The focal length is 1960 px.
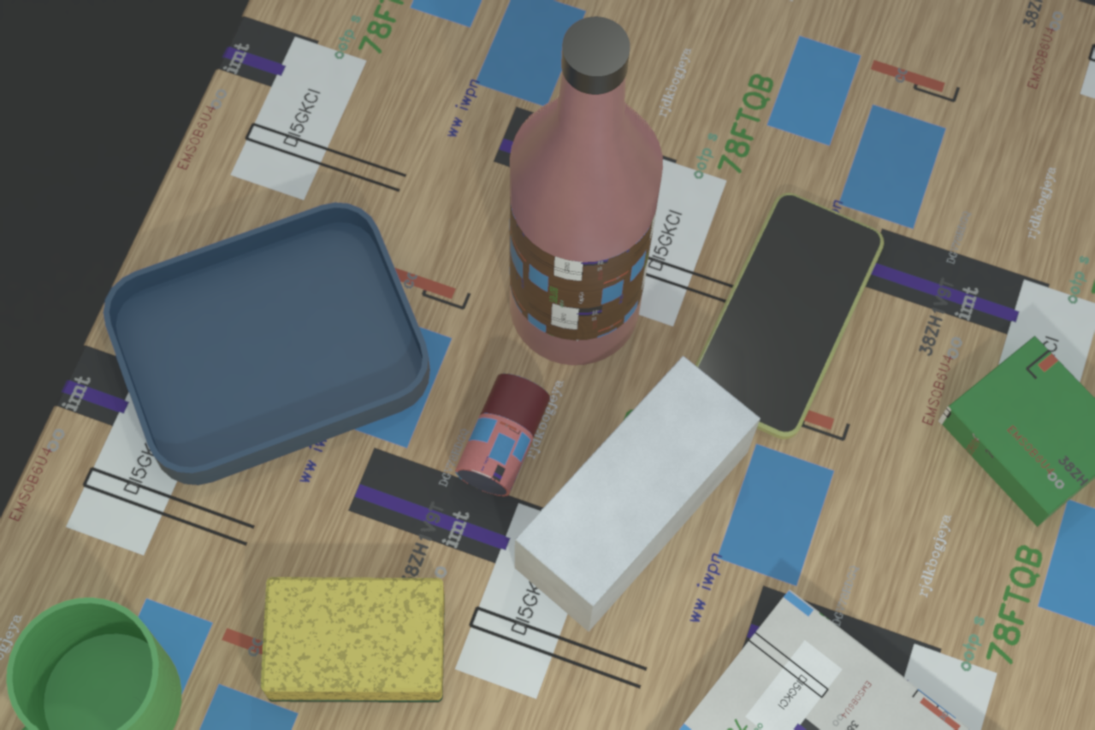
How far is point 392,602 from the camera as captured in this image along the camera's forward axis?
1.046m

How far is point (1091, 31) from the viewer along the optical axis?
121.3 centimetres

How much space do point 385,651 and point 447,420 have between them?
0.148m

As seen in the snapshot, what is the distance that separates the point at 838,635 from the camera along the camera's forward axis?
1.047 metres

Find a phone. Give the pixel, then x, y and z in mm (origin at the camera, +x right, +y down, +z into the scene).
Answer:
(790, 310), at (141, -32, 1135)

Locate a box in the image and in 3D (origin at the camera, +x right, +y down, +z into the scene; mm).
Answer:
(1029, 429), at (269, 36, 1092)

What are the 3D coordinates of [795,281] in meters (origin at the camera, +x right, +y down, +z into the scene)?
(0.144, -0.049, 1.142)

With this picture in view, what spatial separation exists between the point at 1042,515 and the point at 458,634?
33.0cm

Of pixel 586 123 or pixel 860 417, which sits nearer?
pixel 586 123

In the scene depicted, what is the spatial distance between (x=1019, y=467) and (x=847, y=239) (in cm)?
16.9

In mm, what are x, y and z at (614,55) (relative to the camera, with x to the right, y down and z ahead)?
(29, -136, 859)

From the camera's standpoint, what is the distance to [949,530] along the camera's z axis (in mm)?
1099

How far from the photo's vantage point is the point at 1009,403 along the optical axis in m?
1.097

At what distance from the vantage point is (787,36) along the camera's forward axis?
1.208 metres

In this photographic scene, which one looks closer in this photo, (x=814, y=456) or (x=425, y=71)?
(x=814, y=456)

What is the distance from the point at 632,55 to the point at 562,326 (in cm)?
21.6

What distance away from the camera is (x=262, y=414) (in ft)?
3.651

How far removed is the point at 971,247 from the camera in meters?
1.160

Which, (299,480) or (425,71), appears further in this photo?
(425,71)
